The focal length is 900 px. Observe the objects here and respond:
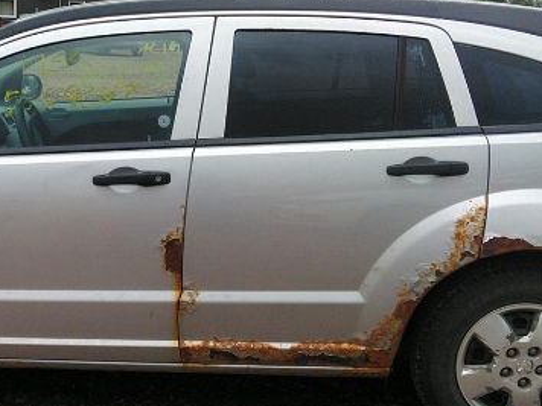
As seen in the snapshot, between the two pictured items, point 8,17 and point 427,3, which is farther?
point 8,17

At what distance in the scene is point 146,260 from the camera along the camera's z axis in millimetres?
3425

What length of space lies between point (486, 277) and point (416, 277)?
269 millimetres

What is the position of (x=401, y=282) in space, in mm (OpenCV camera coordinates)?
(478, 296, 3475)

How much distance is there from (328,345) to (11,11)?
145ft

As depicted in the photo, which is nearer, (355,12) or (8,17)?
(355,12)

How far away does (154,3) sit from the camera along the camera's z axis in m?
3.65

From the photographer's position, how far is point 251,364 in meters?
3.57

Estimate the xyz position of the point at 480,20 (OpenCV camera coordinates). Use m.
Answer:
(0.80, -0.71, 3.68)

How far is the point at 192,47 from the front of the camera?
11.7 feet

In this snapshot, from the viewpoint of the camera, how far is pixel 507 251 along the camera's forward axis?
11.3 ft

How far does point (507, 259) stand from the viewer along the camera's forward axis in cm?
354

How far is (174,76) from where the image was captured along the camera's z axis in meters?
3.56

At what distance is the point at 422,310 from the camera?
11.8ft

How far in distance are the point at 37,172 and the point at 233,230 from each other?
786mm

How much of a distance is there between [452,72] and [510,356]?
1.09 m

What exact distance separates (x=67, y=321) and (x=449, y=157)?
1.58 meters

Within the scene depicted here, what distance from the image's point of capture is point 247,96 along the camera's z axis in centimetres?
352

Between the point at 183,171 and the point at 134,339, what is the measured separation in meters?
0.70

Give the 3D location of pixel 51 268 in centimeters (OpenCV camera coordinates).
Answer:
(-85, 25, 342)
